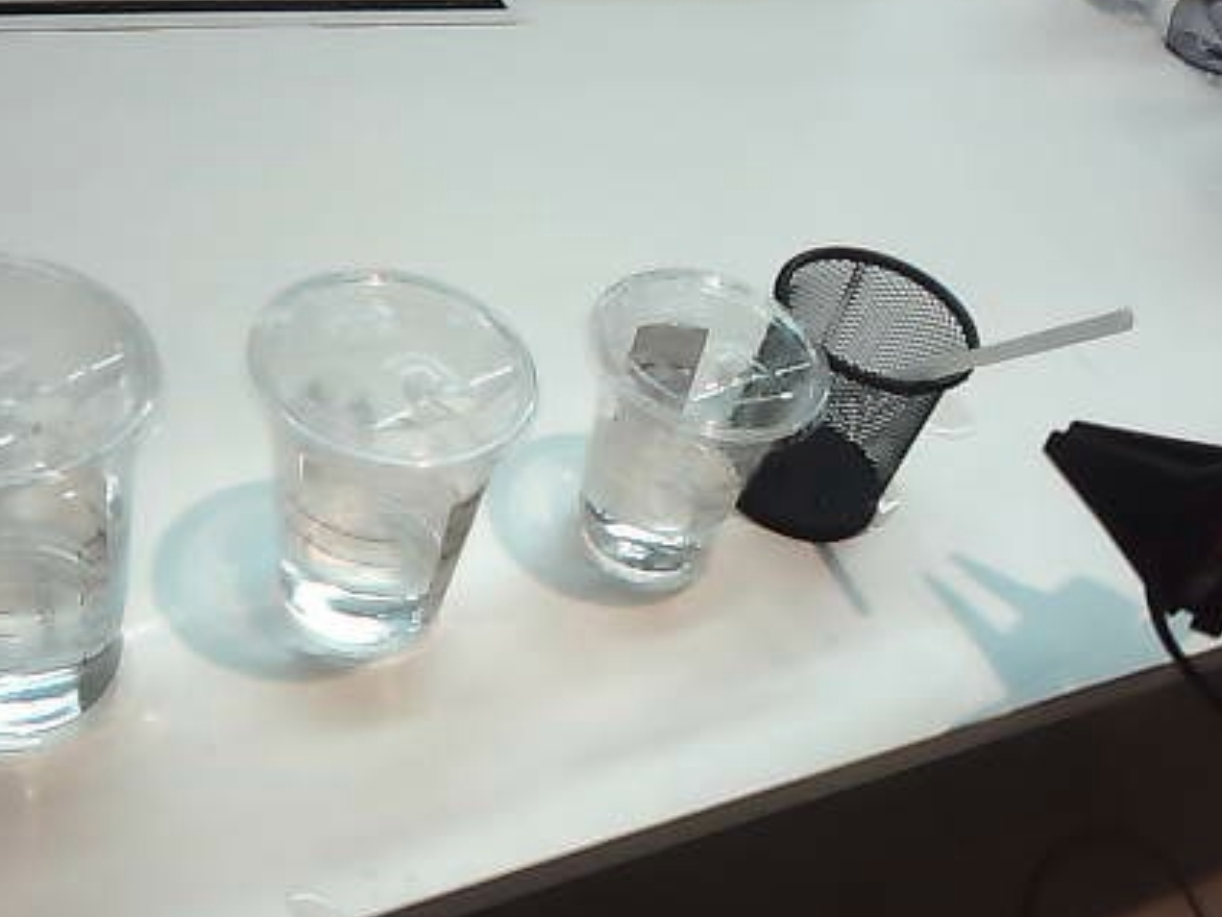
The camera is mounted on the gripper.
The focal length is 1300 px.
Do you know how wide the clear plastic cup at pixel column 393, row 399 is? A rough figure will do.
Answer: Roughly 8 cm.
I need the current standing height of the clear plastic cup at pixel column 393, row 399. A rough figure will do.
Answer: It stands 13 cm high.
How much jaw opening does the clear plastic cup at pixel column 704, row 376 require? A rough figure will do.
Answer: I'd estimate 7 cm.
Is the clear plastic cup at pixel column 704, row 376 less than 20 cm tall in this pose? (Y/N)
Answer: Y
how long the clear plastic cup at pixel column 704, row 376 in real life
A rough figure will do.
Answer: Looks like 12 cm.
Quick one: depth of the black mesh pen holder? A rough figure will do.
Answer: 58 cm or so.
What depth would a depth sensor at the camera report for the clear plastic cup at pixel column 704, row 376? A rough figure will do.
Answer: Around 49 cm.
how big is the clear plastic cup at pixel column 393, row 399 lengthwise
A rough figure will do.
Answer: My estimate is 13 cm.
